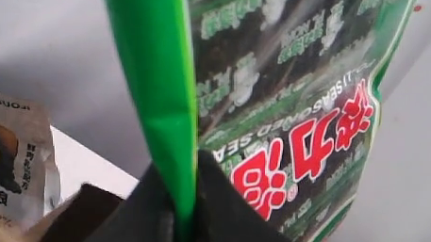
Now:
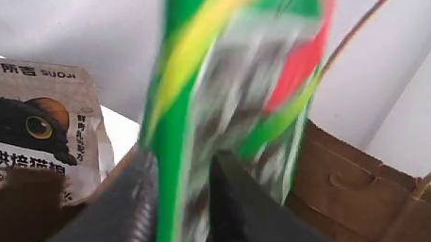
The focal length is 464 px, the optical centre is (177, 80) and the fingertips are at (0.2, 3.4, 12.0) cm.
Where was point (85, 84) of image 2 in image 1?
[39, 116]
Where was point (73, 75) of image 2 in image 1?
[27, 107]
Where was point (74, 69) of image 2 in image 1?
[29, 102]
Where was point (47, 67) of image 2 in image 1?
[2, 97]
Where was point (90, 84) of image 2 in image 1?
[44, 117]
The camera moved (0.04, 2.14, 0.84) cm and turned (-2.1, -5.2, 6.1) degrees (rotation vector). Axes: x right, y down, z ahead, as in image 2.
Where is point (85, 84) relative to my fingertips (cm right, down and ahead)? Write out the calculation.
Match in image 1: (39, 116)
Lens distortion: small
Corrected for the turn = (39, 116) rotated by (2.1, 5.2, -6.1) degrees = (88, 110)
Shift in y = 110 − 84 = 26 px
Pixels from centre = 110 − 80 = 30 px
Depth = (focal length × move down − pixels from centre × move ahead) / shift = (464 × 2.14 − 30 × 0.84) / 26 = (992.96 − 25.2) / 26 = 967.76 / 26 = 37.2 cm
Right of the camera = (x − centre x) × depth / focal length = (85 − 177) × 37.2 / 464 = -7.4 cm
Down from the camera = (y − centre y) × depth / focal length = (84 − 80) × 37.2 / 464 = 0.3 cm
From the fingertips = (right, down, depth) − fingertips = (-7.4, 0.3, 37.2) − (0.2, 3.4, 12.0) = (-7.6, -3.1, 25.2) cm
Between the fingers? no
